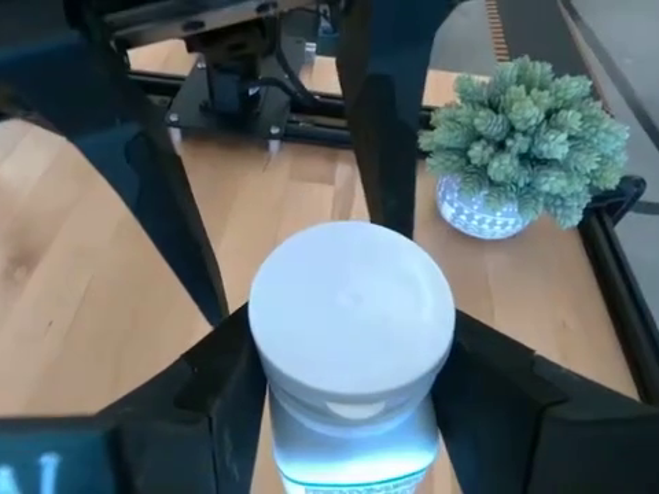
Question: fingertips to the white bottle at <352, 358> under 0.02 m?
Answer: No

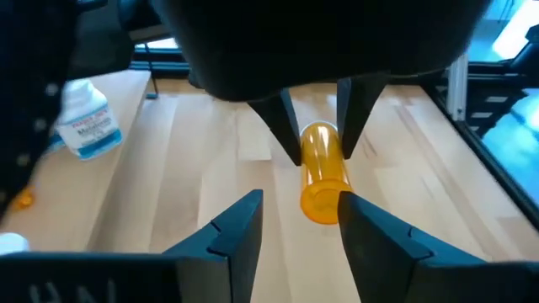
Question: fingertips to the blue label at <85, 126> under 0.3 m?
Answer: Yes

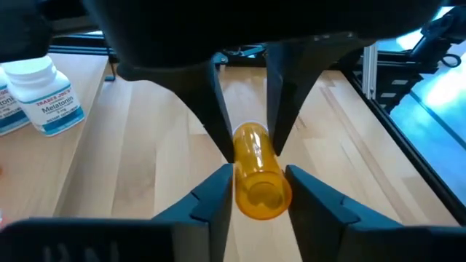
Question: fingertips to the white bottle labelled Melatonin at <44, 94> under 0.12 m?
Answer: No

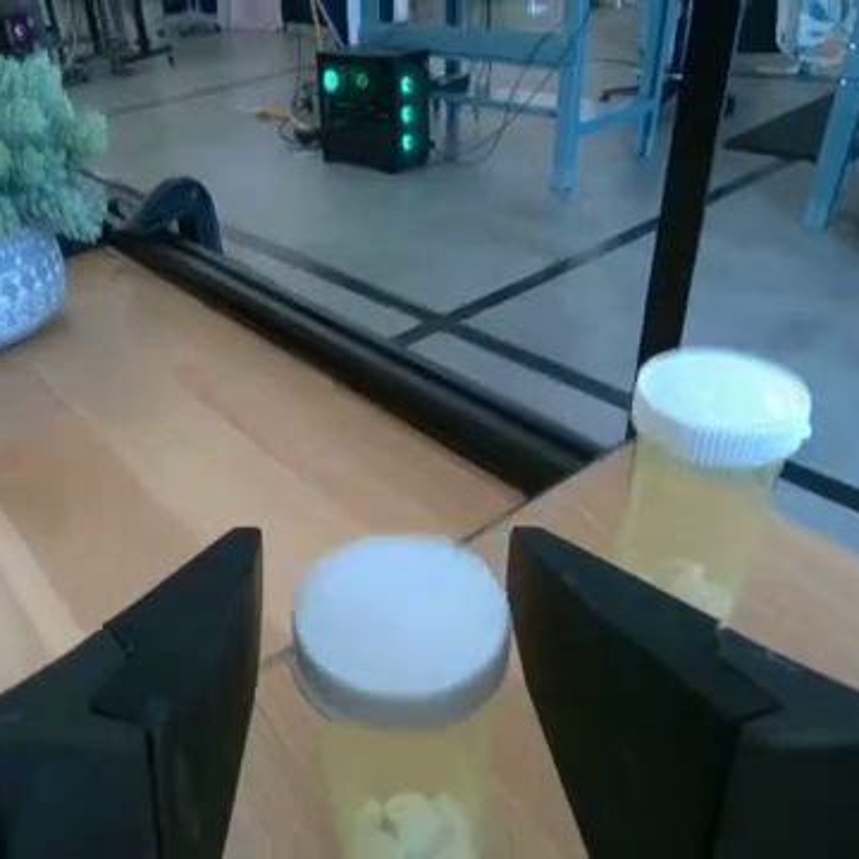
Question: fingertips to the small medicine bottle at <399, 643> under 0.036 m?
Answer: Yes

